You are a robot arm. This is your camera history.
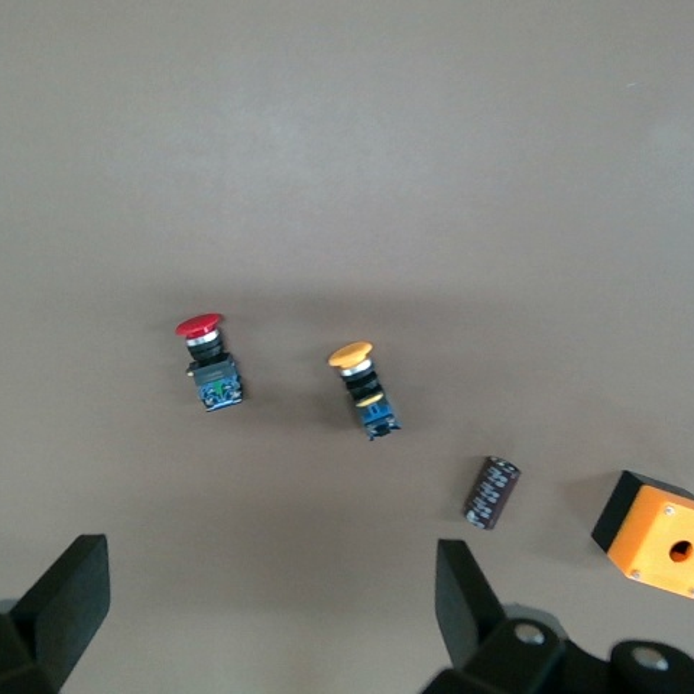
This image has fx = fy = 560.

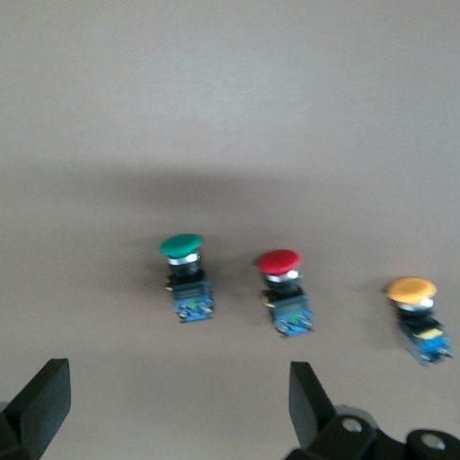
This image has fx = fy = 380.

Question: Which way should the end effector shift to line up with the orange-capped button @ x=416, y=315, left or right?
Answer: right

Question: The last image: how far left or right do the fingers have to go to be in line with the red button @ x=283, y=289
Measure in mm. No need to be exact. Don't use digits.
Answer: eighty-three millimetres right

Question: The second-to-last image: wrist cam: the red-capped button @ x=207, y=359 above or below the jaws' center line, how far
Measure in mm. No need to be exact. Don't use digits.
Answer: sixteen millimetres up

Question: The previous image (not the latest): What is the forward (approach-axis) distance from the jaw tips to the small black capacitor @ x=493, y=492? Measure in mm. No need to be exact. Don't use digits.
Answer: three hundred twenty-six millimetres

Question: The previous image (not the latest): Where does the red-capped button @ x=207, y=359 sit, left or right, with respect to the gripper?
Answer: left

